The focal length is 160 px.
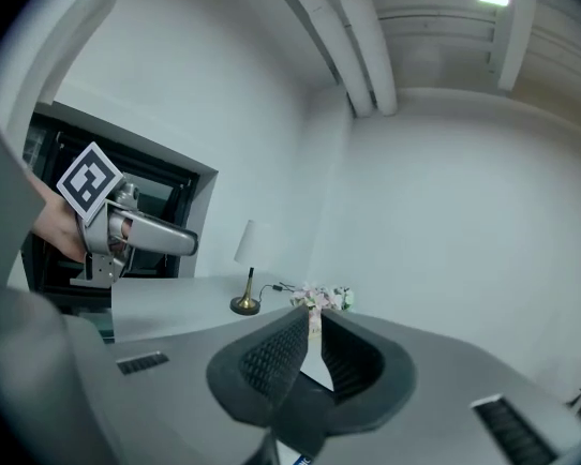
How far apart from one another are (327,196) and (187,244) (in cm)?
103.3

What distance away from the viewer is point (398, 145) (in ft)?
3.162

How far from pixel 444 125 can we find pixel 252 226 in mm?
1481

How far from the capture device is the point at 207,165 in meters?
0.786

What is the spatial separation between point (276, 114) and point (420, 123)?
1121mm

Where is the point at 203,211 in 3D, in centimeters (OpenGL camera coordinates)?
(-49.3, 11.5, -86.2)

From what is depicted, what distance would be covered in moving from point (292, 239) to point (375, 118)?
49.79 inches

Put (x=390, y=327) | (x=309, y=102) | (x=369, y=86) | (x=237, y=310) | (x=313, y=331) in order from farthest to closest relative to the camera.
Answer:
(x=309, y=102), (x=369, y=86), (x=237, y=310), (x=313, y=331), (x=390, y=327)

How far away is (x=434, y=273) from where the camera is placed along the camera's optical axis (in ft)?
2.453

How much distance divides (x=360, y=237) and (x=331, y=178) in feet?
1.561

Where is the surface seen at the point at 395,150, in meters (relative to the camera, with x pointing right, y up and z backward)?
(0.772, 0.623, -0.979)

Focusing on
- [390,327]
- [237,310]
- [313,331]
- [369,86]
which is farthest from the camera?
[369,86]

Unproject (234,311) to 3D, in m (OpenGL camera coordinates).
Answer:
(-0.230, -0.315, -0.606)

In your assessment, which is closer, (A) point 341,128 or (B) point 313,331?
(B) point 313,331

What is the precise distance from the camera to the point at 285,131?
1.155 m

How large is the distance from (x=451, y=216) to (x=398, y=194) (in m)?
0.387

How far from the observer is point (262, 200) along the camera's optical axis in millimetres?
1118

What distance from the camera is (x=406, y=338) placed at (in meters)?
0.055

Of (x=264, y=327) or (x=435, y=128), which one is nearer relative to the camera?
(x=264, y=327)

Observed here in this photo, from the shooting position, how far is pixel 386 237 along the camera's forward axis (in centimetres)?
96.9

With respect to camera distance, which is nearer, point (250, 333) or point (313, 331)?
point (250, 333)

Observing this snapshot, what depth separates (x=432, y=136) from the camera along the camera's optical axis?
31.40 inches

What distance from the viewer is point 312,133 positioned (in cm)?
123.6
